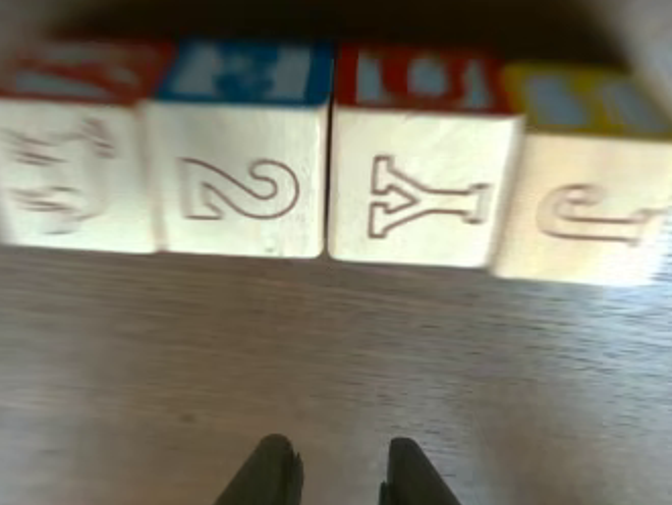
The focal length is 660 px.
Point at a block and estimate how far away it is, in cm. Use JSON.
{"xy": [235, 117], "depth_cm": 10.5}
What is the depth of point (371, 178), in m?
0.111
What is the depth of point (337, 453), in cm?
20.3
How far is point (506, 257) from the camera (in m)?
0.120
